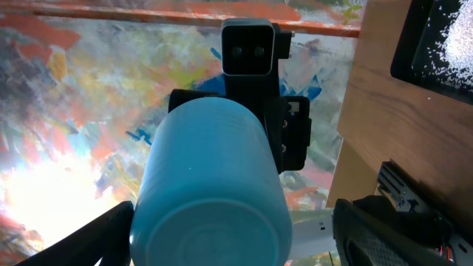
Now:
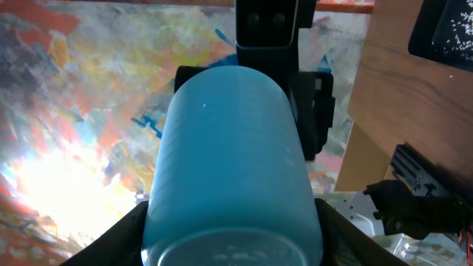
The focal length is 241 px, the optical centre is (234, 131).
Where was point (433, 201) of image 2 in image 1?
[415, 216]
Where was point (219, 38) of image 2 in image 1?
[215, 57]
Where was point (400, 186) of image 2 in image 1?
[385, 202]
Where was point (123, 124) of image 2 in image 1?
[117, 137]
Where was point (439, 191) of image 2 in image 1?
[421, 206]
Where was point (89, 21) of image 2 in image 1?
[89, 37]
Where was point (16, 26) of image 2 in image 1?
[17, 39]
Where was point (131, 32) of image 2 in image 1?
[129, 48]
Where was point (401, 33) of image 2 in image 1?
[385, 57]
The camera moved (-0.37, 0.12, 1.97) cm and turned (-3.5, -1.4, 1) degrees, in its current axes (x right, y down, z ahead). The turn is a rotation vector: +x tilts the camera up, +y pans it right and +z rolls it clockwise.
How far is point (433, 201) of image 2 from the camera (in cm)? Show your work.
Match in image 1: (415, 216)
Lens distortion: small
Corrected for the turn = (415, 216) rotated by (3.5, 1.4, -1) degrees = (422, 198)
Shift in x = 422 - 433 = -11 px
Pixels from centre = 422 - 234 = 188 px
Depth = (focal length · move right - pixels from centre · move ahead) / shift = (241 · (-0.37) - 188 · 1.97) / (-11) = (-89.17 - 370.36) / (-11) = -459.53 / (-11) = 41.8 cm
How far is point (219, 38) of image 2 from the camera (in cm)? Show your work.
Match in image 1: (215, 57)
Lens distortion: small
Corrected for the turn = (215, 57) rotated by (3.5, 1.4, -1) degrees = (219, 41)
Shift in y = 41 - 38 = 3 px, too small to triangulate
Depth ≈ 83.6 cm
